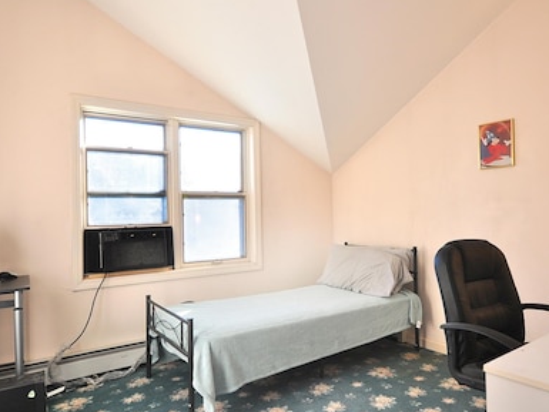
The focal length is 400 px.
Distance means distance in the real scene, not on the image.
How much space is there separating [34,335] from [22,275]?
47 cm

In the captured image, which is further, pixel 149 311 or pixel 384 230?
pixel 384 230

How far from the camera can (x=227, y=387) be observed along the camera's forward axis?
2537mm

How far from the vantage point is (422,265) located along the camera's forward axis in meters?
3.61

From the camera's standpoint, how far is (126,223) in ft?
11.7

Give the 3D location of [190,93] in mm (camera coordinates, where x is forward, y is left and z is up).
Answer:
(3838, 763, 1055)

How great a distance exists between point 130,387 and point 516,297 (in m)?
2.70

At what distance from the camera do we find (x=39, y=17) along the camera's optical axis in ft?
10.8

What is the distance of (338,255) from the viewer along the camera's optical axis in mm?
4081

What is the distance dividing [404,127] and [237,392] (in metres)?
2.67

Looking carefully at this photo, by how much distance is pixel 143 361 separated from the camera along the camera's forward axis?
137 inches

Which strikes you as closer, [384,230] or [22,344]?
[22,344]

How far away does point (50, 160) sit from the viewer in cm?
328

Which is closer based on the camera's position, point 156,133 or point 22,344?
point 22,344

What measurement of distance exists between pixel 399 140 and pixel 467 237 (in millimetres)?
1114

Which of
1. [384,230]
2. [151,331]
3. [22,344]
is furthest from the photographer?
[384,230]

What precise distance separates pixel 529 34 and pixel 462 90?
1.99 ft

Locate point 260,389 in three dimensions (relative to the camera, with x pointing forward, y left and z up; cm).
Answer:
(292, 9, -131)

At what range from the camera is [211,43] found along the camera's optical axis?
129 inches

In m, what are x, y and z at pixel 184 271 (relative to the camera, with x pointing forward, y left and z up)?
(3.74, 0.79, -0.59)

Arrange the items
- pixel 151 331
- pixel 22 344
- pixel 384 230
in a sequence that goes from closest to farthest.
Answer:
pixel 22 344
pixel 151 331
pixel 384 230

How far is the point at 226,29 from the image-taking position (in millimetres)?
3056

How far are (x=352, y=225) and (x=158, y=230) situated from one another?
6.51 ft
